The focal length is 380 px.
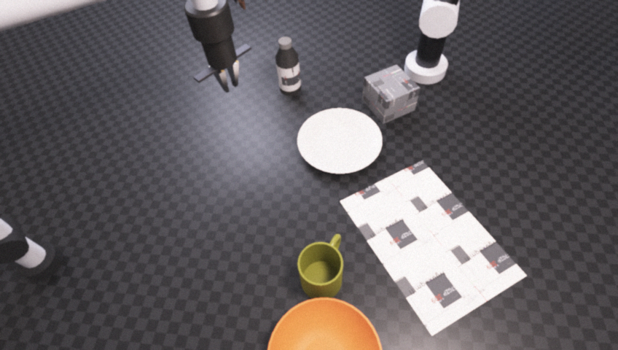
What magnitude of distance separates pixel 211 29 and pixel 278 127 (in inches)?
12.88

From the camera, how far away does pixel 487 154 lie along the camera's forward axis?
0.826 meters

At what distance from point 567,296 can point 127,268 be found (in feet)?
2.605

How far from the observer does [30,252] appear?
66.8 cm

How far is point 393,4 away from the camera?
1.172 m

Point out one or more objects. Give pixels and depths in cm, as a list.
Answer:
- plate (339, 141): 86.4 cm
- mug (321, 268): 69.3 cm
- bottle (288, 68): 88.9 cm

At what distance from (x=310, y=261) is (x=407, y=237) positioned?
194 millimetres

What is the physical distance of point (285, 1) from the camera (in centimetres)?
120.8

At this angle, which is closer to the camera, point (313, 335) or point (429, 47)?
point (313, 335)

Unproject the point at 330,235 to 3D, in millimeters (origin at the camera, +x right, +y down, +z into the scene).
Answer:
(42, 118, 735)

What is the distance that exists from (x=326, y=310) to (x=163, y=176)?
0.466 m

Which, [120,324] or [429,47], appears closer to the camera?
[120,324]

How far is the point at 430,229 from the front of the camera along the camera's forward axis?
0.732 m

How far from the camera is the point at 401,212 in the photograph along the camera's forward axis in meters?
0.756

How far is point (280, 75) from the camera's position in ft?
3.008

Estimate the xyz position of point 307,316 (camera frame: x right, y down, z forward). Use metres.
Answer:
(-0.003, 0.236, 0.627)

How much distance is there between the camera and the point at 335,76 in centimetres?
99.4

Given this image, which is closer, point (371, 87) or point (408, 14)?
point (371, 87)
